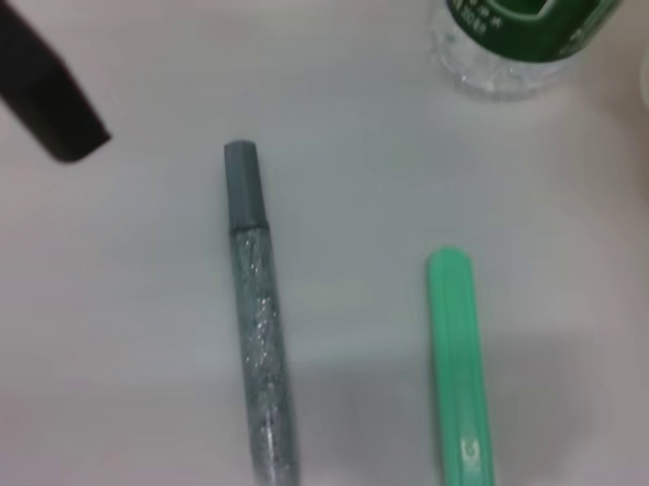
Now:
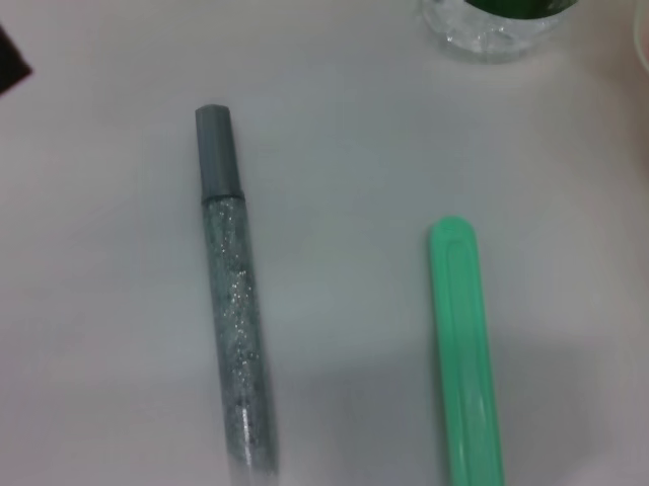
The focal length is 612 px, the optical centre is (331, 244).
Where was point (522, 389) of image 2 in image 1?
[531, 412]
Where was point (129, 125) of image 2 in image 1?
[161, 157]
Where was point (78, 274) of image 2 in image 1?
[113, 299]
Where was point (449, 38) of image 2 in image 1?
[464, 78]
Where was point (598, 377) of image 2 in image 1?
[604, 402]
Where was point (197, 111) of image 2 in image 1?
[225, 146]
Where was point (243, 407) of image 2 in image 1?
[268, 427]
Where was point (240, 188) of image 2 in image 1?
[265, 218]
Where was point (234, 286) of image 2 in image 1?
[260, 311]
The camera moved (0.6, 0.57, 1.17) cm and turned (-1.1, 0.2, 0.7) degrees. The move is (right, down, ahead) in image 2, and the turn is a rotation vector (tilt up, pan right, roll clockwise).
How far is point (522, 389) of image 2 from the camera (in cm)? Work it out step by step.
In image 1: (531, 412)
Lens distortion: small
Without the rotation = (531, 412) rotated by (1.1, -0.2, -0.7) degrees = (530, 397)
Parallax in x = 530 - 522 = 8 px, too small to triangulate
Depth by eye ≈ 20.1 cm
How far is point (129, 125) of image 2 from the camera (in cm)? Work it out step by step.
In image 1: (161, 157)
Lens distortion: small
Without the rotation = (161, 157) rotated by (1.1, -0.2, -0.7) degrees = (157, 147)
Parallax in x = 157 - 129 = 28 px
Pixels from centre = 157 - 331 = -174 px
Depth = (focal length * move right - pixels from centre * move ahead) / parallax = (612 * 0.6 - (-174) * 1.17) / 28 = (367.2 - (-203.58)) / 28 = 570.78 / 28 = 20.4 cm
